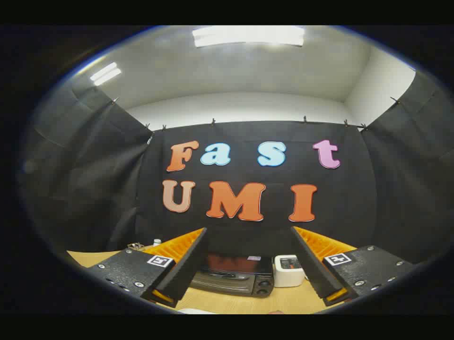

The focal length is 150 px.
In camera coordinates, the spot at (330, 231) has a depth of 70.5 cm.
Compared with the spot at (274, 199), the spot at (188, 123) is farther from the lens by 128.0 cm.
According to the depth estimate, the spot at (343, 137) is 90.5 cm from the camera.
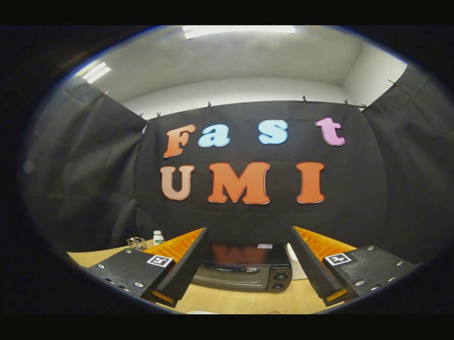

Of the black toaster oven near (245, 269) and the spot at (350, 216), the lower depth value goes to the black toaster oven near (245, 269).
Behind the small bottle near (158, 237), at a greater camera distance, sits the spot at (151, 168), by 51.2 cm.
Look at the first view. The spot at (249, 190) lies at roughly 93.5 cm from the camera.
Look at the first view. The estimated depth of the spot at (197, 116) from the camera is 218.0 cm.
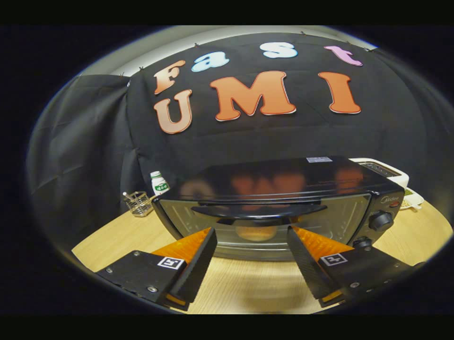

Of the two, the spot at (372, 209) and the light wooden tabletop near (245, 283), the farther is the light wooden tabletop near (245, 283).
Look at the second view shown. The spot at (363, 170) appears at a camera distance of 67.2 cm.
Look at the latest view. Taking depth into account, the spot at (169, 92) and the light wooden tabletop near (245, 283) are 97.5 cm apart.
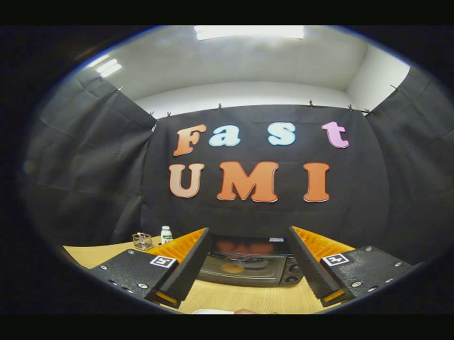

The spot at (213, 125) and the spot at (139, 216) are 97.4 cm apart.
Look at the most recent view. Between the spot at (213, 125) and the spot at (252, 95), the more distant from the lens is the spot at (252, 95).
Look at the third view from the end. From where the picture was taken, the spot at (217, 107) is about 108.7 cm away.
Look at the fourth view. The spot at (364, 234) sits 56.7 cm from the camera.
